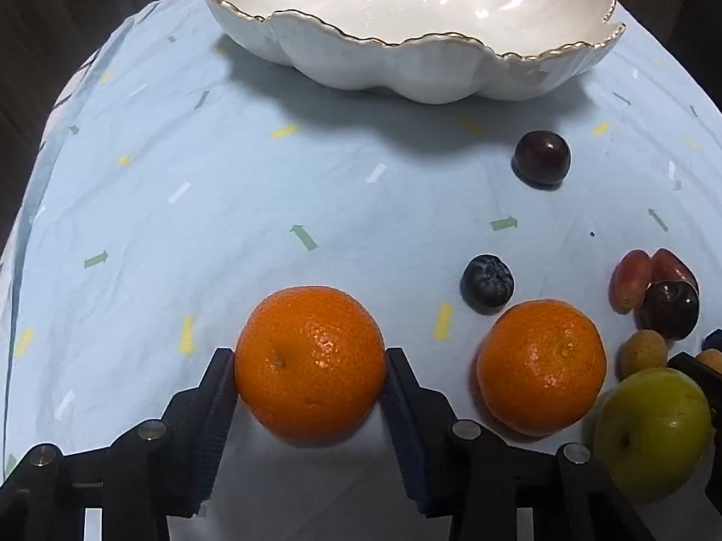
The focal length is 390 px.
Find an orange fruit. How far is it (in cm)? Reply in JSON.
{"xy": [310, 350], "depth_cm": 10.1}
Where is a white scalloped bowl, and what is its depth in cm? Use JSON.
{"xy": [442, 12], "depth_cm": 24.2}
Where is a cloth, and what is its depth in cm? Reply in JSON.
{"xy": [199, 178], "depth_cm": 18.2}
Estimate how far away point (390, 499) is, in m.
0.107
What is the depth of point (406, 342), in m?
0.134
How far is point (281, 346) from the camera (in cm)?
10.3
